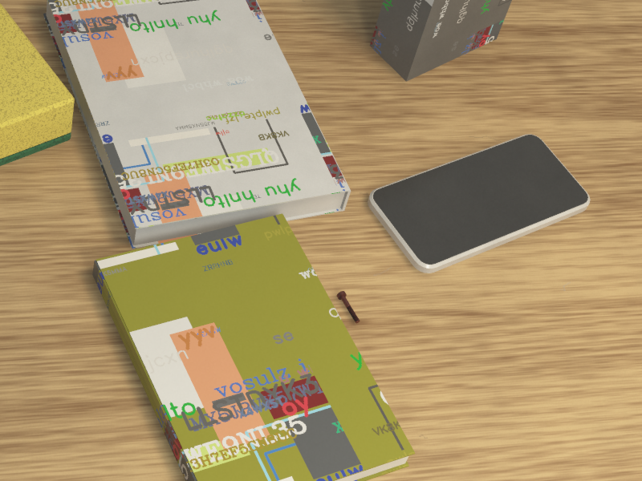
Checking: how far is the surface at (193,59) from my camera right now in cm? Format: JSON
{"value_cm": 97.0}
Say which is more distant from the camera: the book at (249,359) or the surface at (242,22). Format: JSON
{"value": "surface at (242,22)"}
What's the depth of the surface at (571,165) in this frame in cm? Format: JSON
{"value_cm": 100.8}
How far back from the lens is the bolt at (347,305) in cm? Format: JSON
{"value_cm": 88.9}
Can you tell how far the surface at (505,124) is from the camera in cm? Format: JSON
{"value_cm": 102.1}
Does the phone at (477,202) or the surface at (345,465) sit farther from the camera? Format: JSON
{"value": "phone at (477,202)"}
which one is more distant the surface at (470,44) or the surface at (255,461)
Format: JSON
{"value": "surface at (470,44)"}
